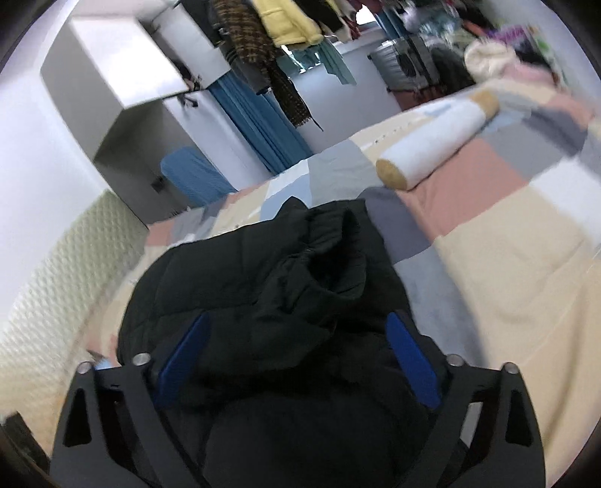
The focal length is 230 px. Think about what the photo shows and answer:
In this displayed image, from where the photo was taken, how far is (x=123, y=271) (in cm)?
95.7

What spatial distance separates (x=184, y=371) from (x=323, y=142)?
2.25 meters

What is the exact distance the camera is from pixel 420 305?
0.21 m

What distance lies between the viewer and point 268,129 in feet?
6.12

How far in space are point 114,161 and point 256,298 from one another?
62.63 inches

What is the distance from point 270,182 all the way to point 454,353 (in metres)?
0.77

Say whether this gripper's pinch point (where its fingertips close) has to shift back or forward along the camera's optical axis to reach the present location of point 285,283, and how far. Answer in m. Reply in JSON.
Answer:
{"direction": "forward", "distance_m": 0.029}

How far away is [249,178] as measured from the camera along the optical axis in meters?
1.72

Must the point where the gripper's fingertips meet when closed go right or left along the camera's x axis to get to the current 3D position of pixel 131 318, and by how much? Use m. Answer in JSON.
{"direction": "left", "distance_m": 0.193}

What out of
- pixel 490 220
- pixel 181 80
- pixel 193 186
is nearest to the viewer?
pixel 490 220

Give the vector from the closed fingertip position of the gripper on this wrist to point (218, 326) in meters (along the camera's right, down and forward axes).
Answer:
(-0.062, 0.025, 0.037)

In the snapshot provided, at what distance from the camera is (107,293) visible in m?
0.84

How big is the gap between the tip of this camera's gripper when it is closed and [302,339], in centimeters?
3.1

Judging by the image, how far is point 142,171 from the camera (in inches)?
51.16

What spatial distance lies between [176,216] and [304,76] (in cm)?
161.9

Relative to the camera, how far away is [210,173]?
1262 mm

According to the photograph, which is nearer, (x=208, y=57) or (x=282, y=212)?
(x=282, y=212)

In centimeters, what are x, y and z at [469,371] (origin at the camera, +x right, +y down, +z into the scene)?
(6.0, 4.3, 5.5)

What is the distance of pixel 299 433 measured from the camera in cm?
13.9

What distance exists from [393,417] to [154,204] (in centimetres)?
164.4

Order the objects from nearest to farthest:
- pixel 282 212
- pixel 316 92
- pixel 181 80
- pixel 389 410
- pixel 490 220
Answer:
pixel 389 410 → pixel 490 220 → pixel 282 212 → pixel 181 80 → pixel 316 92

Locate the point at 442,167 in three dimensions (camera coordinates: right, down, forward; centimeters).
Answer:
(25.5, -14.1, 33.1)

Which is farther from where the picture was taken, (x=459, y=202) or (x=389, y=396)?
(x=459, y=202)

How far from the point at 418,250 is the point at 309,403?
0.21 metres

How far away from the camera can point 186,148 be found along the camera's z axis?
116.0 centimetres

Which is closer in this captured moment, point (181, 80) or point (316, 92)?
point (181, 80)

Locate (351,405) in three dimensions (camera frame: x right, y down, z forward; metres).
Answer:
(0.041, 0.119, 0.141)
